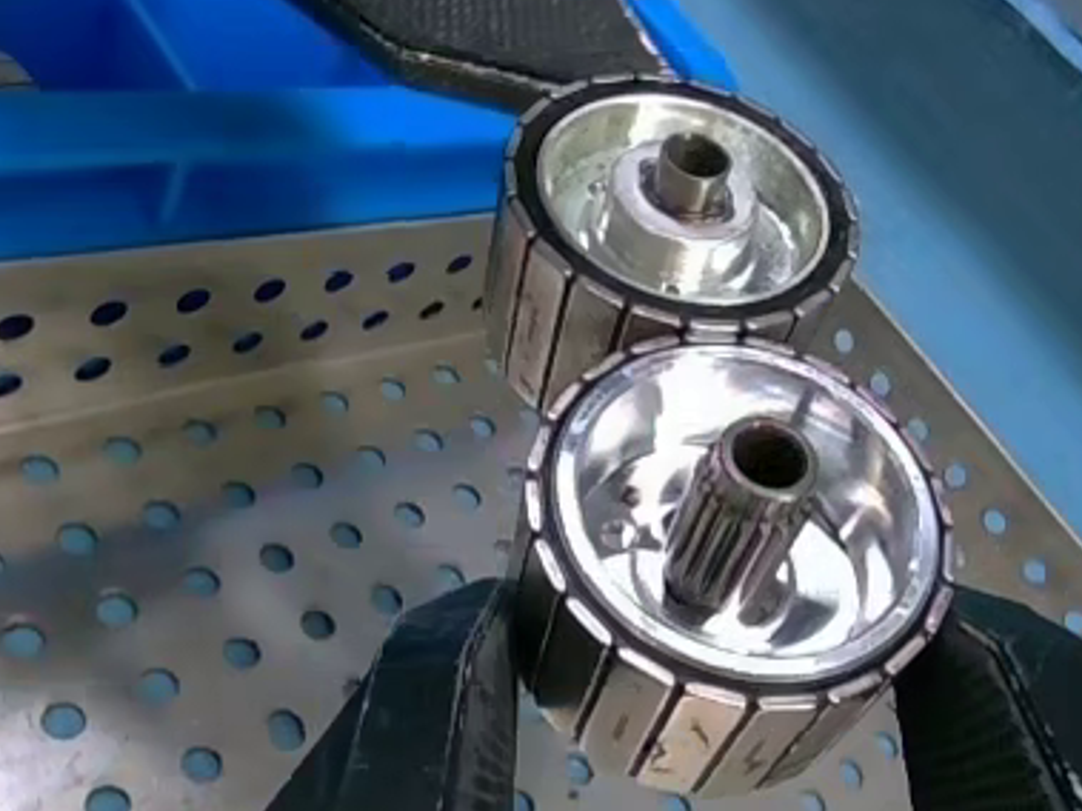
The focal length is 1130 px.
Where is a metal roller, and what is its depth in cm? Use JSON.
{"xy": [666, 209], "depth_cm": 10.6}
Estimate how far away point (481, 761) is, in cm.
7.7
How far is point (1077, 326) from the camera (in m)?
0.396
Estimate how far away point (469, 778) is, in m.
0.073
